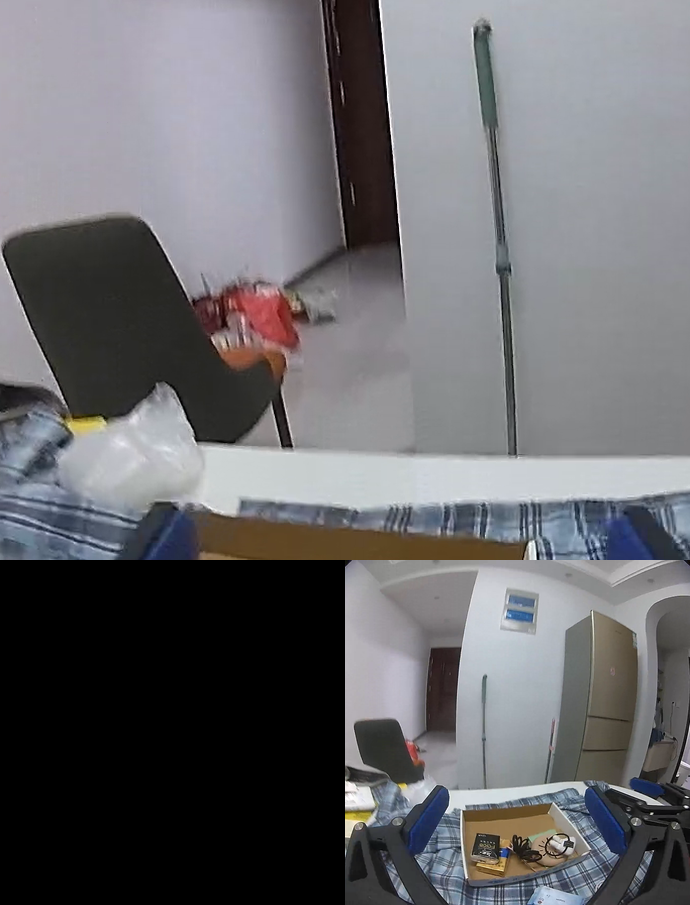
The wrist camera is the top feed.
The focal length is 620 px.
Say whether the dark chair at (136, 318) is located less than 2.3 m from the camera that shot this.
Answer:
Yes
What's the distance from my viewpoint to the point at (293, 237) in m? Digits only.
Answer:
3.76
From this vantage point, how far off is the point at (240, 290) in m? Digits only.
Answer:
2.65
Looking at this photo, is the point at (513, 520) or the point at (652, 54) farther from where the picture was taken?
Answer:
point at (652, 54)
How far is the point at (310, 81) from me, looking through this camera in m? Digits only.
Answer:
3.96
